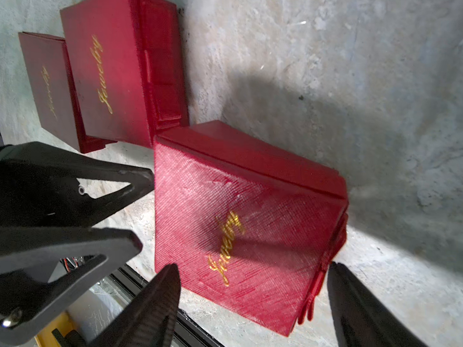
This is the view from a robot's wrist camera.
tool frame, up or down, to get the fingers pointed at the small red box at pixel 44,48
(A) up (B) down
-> A
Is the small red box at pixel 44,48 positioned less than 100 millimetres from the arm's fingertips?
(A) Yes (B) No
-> B
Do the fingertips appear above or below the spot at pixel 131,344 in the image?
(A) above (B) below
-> A
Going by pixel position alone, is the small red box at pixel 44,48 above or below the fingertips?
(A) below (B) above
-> B
